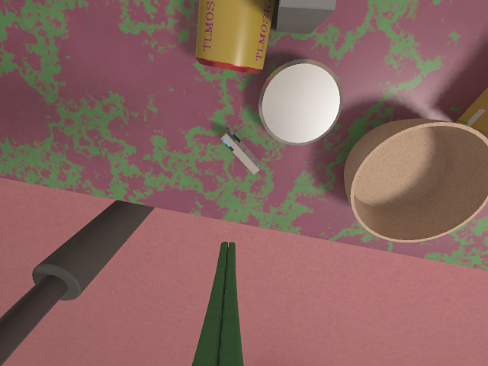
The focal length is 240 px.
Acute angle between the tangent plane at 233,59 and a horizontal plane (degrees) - 15°
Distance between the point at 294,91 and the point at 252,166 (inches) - 4 inches
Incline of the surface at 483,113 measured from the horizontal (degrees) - 90°
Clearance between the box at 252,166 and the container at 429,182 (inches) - 4 inches
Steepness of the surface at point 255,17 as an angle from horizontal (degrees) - 38°
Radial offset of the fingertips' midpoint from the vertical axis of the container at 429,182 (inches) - 7 inches
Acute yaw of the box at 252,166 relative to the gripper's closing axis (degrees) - 47°
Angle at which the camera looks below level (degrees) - 64°
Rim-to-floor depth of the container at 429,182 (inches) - 2 inches
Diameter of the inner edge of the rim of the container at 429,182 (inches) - 5 inches
